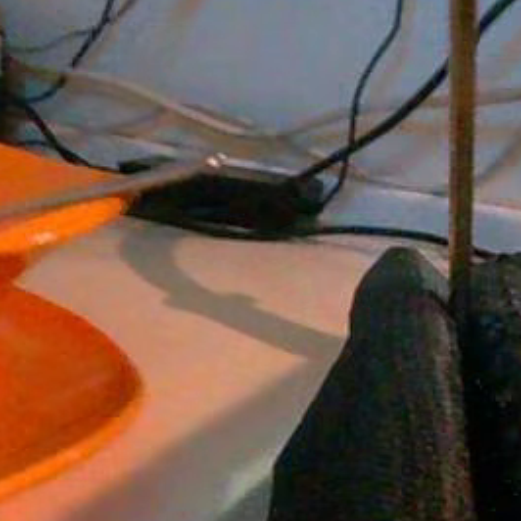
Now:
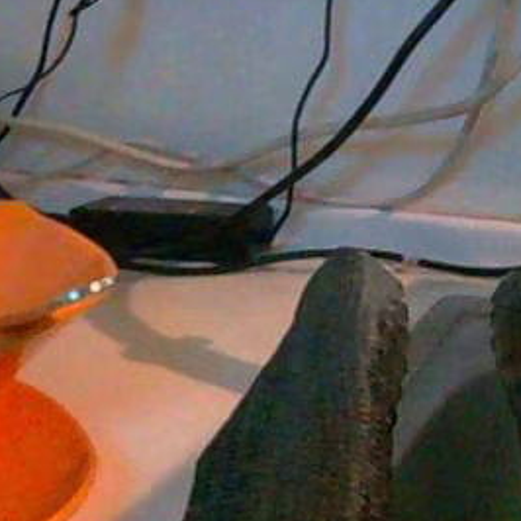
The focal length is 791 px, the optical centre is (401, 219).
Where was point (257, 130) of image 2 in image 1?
[313, 101]
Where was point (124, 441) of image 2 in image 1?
[166, 381]
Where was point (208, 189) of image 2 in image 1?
[258, 157]
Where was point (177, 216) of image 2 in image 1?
[226, 179]
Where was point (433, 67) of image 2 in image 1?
[504, 51]
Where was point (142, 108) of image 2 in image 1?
[200, 70]
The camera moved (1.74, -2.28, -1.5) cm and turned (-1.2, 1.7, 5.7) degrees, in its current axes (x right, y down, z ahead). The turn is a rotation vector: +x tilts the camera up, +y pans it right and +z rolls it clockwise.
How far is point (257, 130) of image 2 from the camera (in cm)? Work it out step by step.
In image 1: (313, 101)
Lens distortion: small
With the camera's turn undone = (313, 101) rotated by (1.2, -1.7, -5.7) degrees = (277, 94)
Parallax in y = 94 − 130 = -36 px
Pixels from centre = 94 − 219 = -125 px
Depth = (focal length × move down − pixels from centre × move ahead) / parallax = (791 × (-2.28) − (-125) × (-1.5)) / (-36) = (-1803.48 − 187.5) / (-36) = -1990.98 / (-36) = 55.3 cm
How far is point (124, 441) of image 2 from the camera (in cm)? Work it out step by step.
In image 1: (166, 381)
Lens distortion: small
With the camera's turn undone = (166, 381) rotated by (1.2, -1.7, -5.7) degrees = (158, 389)
Parallax in y = 389 − 441 = -52 px
Pixels from centre = 389 − 219 = 170 px
Depth = (focal length × move down − pixels from centre × move ahead) / parallax = (791 × (-2.28) − 170 × (-1.5)) / (-52) = (-1803.48 − (-255)) / (-52) = -1548.48 / (-52) = 29.8 cm
